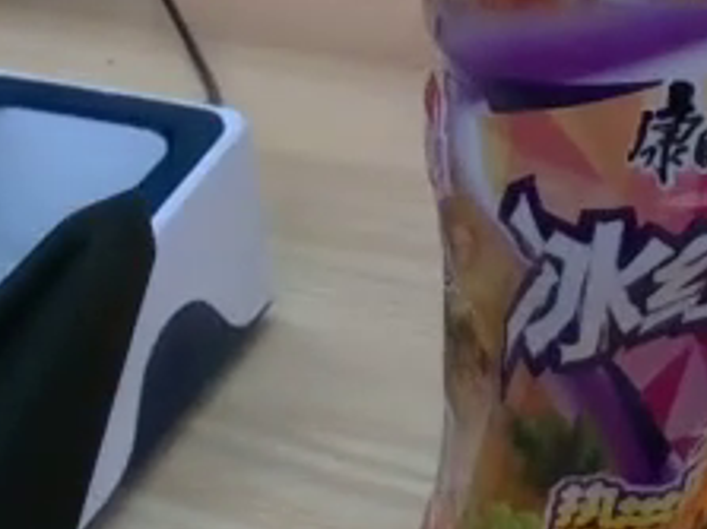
**Looking at this photo, what's the depth of pixel x=546, y=362? [cm] Answer in JSON.**
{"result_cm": 14}

**Please give distance of pixel x=185, y=226 from the purple-capped tea bottle at pixel x=664, y=235. [cm] Answer in JSON.**
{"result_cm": 17}

**If you measured from the camera, how much farther would pixel x=207, y=527 be than the purple-capped tea bottle at pixel x=664, y=235? [cm] Answer in JSON.**
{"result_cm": 14}

**Find the depth of pixel x=699, y=223. [cm] Answer in JSON.**
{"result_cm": 12}

**How far does the camera sit from pixel x=629, y=251? [cm] Answer in JSON.**
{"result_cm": 12}

